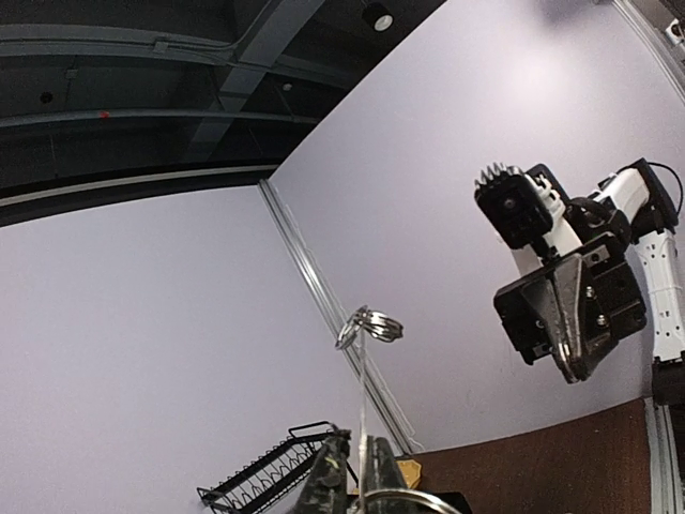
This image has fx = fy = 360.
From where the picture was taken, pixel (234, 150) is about 129 inches away.
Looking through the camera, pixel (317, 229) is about 40 inches away.
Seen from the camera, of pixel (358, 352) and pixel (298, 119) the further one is pixel (298, 119).
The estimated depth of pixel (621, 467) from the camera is 16 inches.
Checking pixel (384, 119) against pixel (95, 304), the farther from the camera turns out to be pixel (384, 119).
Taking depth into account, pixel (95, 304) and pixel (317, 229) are 25 inches apart.
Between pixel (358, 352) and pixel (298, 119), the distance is 109 inches.
